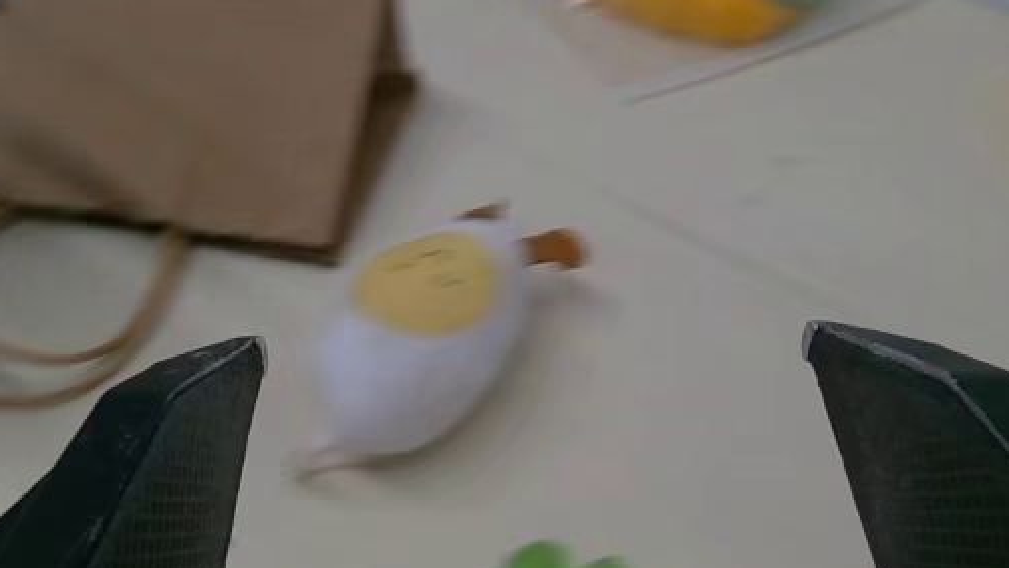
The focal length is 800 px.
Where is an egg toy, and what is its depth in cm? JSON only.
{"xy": [425, 329], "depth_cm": 24.2}
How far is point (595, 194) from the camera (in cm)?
36.3
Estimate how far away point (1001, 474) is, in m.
0.066
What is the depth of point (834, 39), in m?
0.490
